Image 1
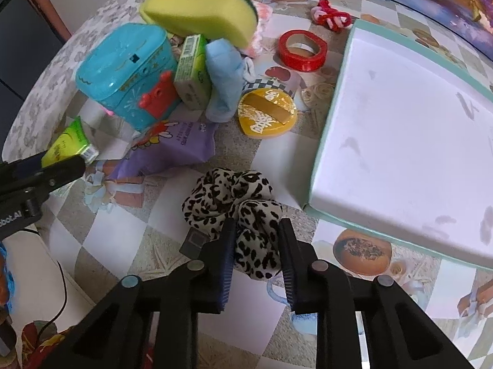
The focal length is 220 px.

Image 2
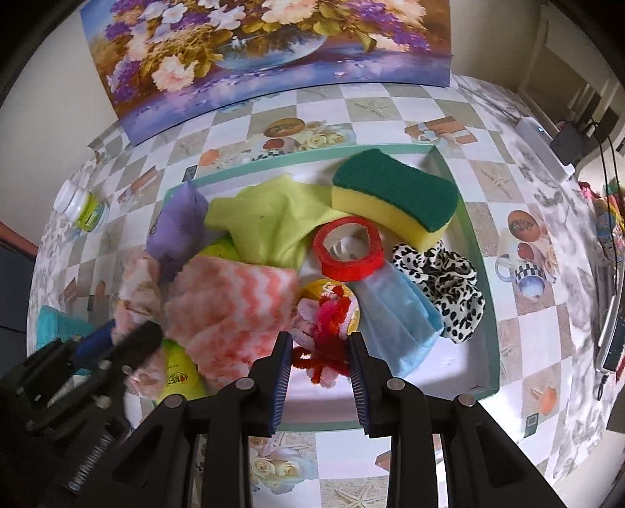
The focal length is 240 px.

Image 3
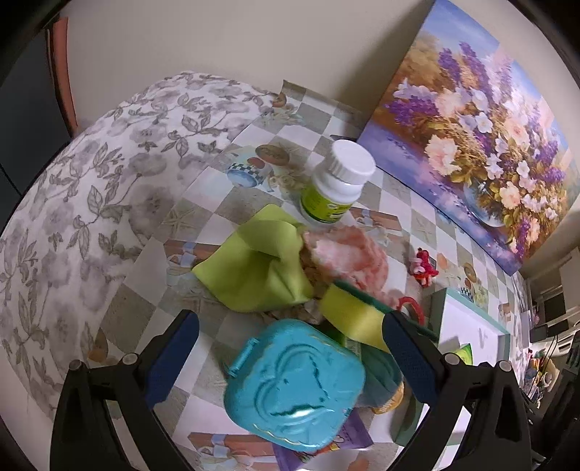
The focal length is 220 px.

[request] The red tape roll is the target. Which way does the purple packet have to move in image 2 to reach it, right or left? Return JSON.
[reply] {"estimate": "right"}
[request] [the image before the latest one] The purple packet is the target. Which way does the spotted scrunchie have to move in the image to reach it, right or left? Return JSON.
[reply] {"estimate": "left"}
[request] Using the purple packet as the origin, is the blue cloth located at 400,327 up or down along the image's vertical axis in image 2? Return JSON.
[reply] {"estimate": "down"}
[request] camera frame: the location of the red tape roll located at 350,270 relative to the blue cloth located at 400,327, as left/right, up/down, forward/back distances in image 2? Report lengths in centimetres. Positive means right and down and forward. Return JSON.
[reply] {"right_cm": -2.4, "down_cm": -3.3, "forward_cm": 3.8}
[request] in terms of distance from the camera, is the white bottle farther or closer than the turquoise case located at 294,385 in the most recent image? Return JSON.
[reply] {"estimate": "farther"}
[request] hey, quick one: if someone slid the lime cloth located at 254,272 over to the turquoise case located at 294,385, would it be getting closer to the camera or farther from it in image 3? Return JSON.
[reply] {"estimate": "closer"}
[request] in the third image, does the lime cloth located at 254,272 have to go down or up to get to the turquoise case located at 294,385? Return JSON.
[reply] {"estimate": "down"}
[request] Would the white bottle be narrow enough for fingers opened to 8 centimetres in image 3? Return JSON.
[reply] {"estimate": true}
